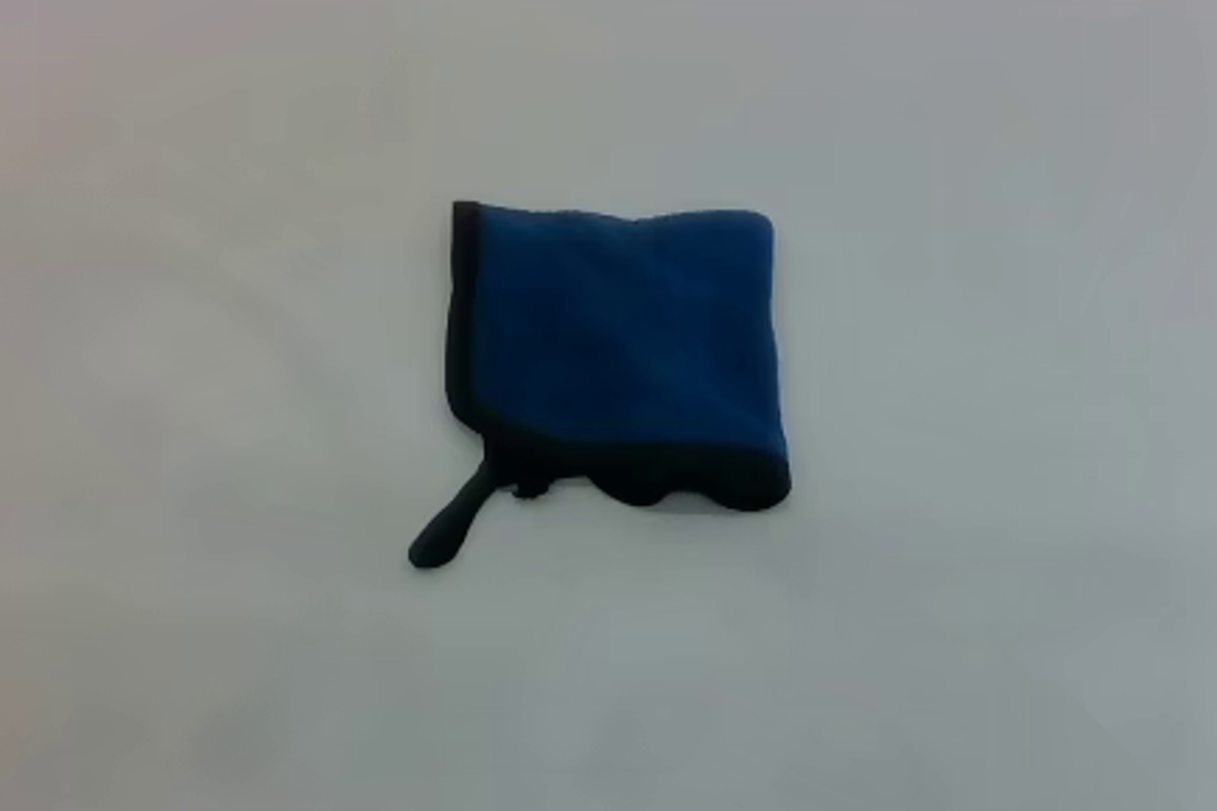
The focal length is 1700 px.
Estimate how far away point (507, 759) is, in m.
0.516
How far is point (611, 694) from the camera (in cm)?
52.7
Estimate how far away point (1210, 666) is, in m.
0.539
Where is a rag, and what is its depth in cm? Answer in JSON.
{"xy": [630, 348], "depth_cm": 57.3}
